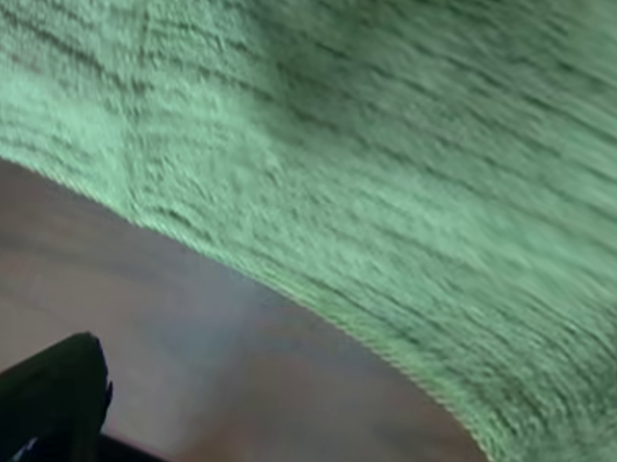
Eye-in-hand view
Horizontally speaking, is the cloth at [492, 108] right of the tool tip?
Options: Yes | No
Yes
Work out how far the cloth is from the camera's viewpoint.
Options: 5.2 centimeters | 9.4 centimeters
9.4 centimeters
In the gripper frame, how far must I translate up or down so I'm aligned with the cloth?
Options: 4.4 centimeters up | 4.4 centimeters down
4.4 centimeters up
